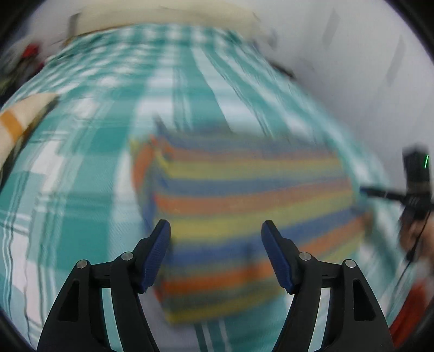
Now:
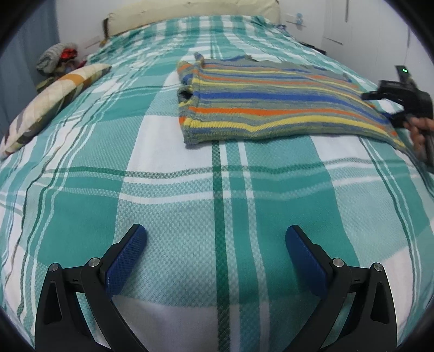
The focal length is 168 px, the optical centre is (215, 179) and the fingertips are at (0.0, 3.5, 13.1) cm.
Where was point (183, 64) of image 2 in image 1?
[144, 151]
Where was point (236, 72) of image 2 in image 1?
[210, 164]
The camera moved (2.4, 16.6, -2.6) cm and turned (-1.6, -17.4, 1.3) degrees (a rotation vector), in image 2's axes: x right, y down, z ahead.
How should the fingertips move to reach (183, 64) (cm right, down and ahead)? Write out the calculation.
In image 1: (144, 151)
Lens distortion: too large to triangulate
Depth: about 22.9 cm
Right of the camera: about -5.4 cm
Down from the camera: about -19.2 cm
Offset = (right, down, depth) - fingertips = (-5.4, -19.2, 22.9) - (0.0, 3.5, 13.1) = (-5.4, -22.7, 9.8) cm
Between the fingers? no
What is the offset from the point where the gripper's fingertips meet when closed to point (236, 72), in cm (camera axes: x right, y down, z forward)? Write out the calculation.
In image 1: (210, 164)
Lens distortion: too large to triangulate
Depth: about 24.1 cm
Right of the camera: about 3.6 cm
Down from the camera: about -18.3 cm
Offset = (right, down, depth) - fingertips = (3.6, -18.3, 24.1) - (0.0, 3.5, 13.1) = (3.6, -21.8, 11.0) cm
Between the fingers? no
